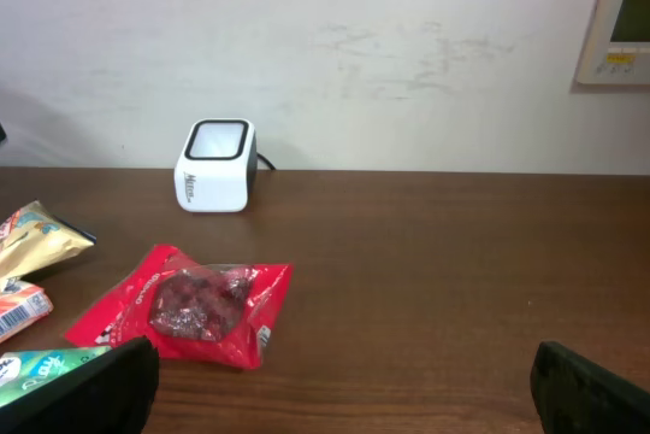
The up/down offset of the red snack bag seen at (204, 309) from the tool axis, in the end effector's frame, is 4.4 inches down.
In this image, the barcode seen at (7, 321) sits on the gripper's left.
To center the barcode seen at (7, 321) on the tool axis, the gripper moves 10.5 inches left and 5.2 inches down.
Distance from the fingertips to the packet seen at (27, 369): 10.8 inches.
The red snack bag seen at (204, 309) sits 8.8 inches from the gripper's fingertips.
